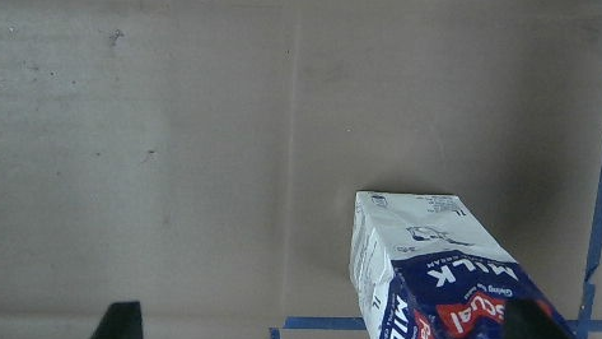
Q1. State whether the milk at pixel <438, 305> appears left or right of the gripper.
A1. Right

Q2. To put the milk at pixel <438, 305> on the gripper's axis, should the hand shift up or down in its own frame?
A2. Down

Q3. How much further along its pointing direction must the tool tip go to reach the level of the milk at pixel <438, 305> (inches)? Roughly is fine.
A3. Roughly 4 inches

